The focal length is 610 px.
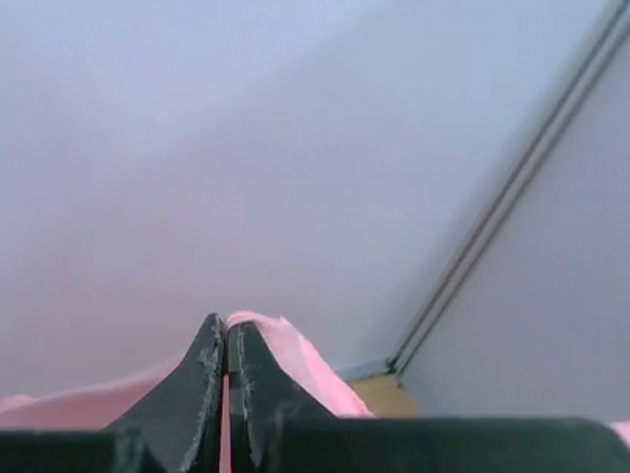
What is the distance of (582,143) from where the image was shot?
0.857 meters

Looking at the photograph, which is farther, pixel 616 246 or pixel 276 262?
pixel 616 246

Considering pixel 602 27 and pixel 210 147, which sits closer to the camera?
pixel 210 147

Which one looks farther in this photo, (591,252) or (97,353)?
(591,252)

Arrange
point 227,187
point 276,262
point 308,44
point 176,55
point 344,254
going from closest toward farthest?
point 176,55
point 308,44
point 227,187
point 276,262
point 344,254

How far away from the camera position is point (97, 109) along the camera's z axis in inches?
19.67

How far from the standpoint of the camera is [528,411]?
3.058 ft

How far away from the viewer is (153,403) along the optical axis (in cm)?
9.0

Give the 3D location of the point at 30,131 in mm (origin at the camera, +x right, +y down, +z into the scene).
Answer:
(-232, -86, 477)

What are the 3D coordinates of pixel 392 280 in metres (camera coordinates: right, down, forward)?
(0.113, 0.067, 0.929)

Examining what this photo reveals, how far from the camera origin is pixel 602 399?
847 mm

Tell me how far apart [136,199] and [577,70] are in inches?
23.30

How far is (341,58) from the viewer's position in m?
0.611

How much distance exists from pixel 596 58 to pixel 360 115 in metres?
0.345

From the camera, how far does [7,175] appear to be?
1.600ft

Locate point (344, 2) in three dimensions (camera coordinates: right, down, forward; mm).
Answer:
(26, -214, 572)

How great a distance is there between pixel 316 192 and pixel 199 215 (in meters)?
0.147

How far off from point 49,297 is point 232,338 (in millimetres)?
528

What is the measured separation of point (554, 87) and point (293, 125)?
15.43 inches

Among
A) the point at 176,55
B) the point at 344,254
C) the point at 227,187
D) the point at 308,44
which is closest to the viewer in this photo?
the point at 176,55

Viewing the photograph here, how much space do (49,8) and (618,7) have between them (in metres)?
0.668

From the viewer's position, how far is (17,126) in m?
0.469

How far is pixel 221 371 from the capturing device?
108 millimetres
